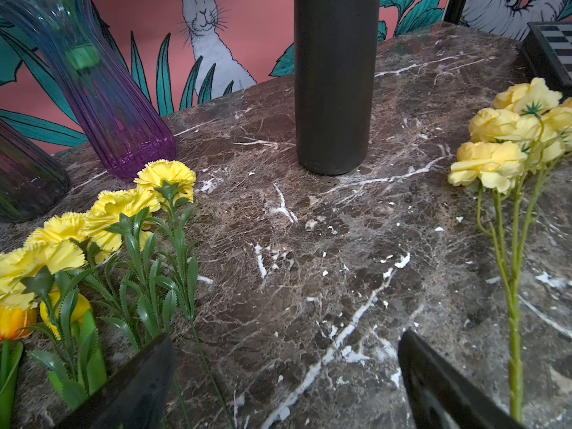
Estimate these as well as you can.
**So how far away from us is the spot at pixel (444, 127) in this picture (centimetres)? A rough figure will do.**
~37 cm.

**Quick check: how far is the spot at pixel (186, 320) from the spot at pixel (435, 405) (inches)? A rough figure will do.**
~8 in.

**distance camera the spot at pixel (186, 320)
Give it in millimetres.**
~232 mm.

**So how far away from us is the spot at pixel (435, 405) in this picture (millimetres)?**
~80 mm.

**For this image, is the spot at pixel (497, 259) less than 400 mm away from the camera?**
Yes.

